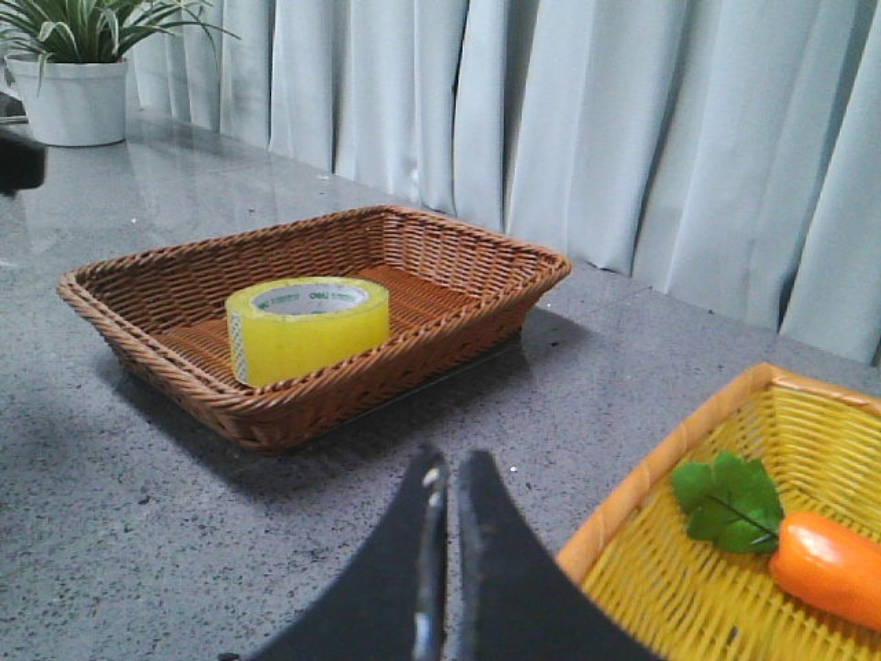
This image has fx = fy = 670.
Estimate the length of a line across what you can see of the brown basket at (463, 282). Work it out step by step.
Real size ≈ 32.5 cm
Edge pixels: (127, 368), (558, 281)
Apparent size = sqrt((558 - 127)^2 + (368 - 281)^2) = 440 px
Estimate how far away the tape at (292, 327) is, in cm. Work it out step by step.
Real size ≈ 10.3 cm
Edge pixels: (230, 339), (388, 313)
Apparent size = sqrt((388 - 230)^2 + (339 - 313)^2) = 160 px
Depth = focal length * real size / apparent size = 670 * 10.3 / 160 = 43.1 cm
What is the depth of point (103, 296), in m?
0.495
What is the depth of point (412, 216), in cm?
67.4
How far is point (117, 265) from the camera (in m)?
0.505
